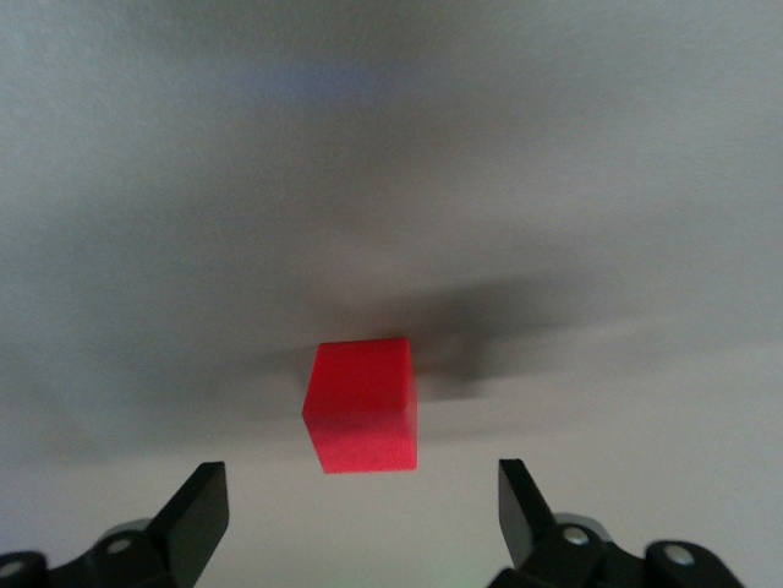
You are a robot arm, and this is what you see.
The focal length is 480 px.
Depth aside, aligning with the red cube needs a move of 0.1 cm left and 2.3 cm up.
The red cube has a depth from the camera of 16.1 cm.
